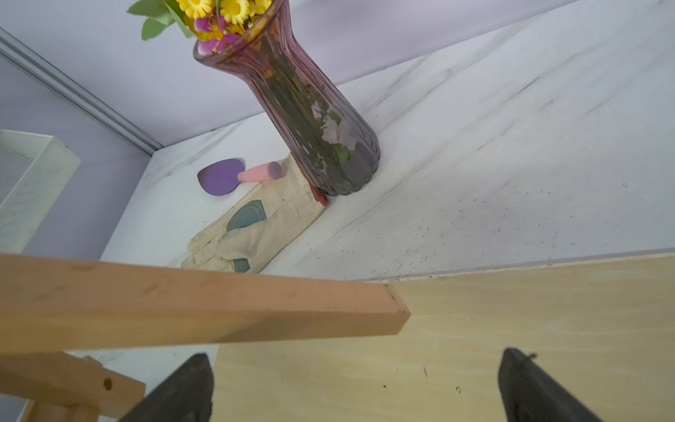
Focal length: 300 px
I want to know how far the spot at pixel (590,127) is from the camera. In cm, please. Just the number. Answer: 27.8
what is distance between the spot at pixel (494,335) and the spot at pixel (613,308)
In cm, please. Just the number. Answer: 8.6
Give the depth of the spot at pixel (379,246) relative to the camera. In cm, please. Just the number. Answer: 33.7
